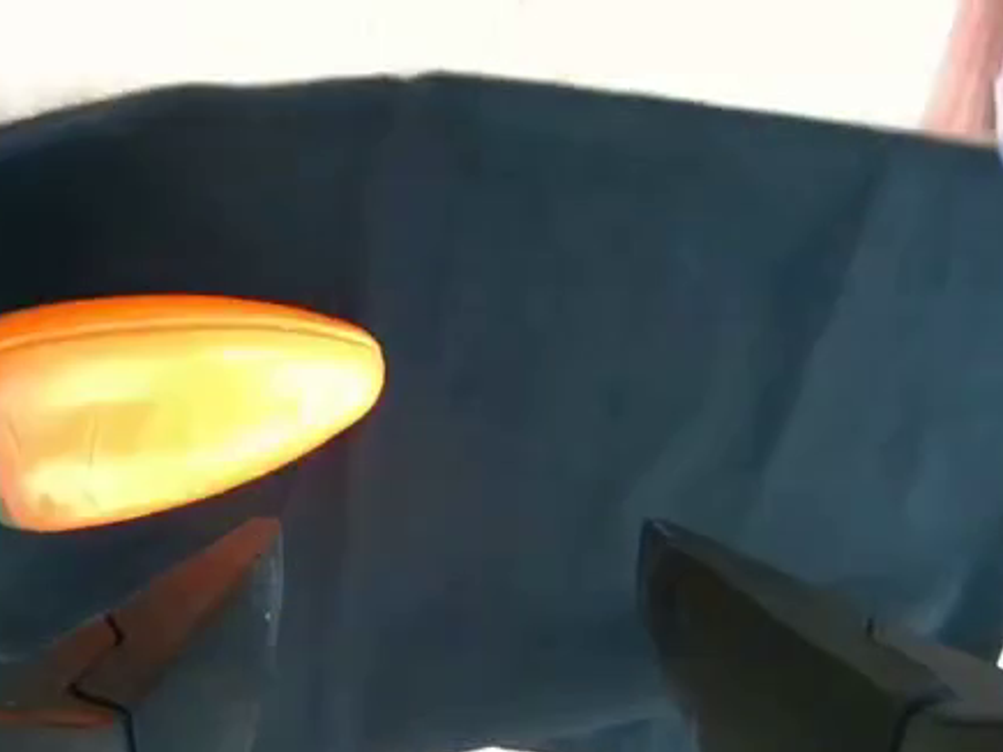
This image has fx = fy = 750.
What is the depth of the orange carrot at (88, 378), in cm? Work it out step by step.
Physical size ≈ 3.7 cm
Edge pixels: (75, 300), (112, 523)
Size in the image = √((112 − 75)² + (523 − 300)²) = 226 px
Distance from the camera = focal length × physical size / size in the image = 750 × 3.7 / 226 = 12.3 cm
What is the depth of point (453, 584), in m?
0.177
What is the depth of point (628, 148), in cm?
15.4
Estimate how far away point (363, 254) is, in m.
0.144
